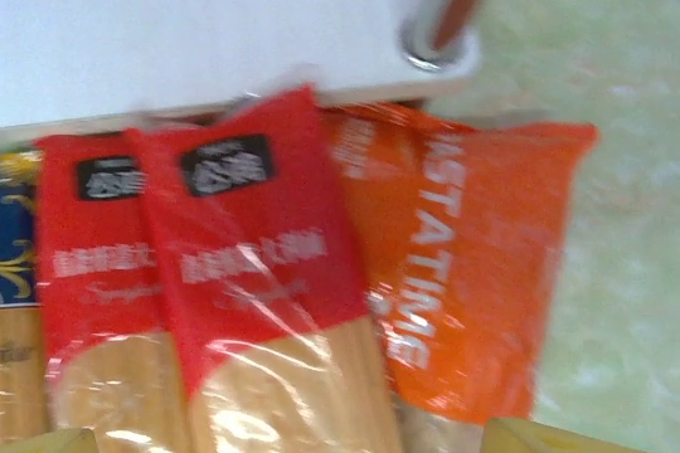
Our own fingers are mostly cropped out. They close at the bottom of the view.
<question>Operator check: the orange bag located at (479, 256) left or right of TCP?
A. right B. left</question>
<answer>A.</answer>
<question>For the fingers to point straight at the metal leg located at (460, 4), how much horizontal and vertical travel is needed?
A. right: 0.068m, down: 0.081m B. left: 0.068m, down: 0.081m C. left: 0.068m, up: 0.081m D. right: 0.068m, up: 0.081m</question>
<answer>D.</answer>
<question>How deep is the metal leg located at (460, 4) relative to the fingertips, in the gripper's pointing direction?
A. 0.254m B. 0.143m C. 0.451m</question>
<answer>B.</answer>
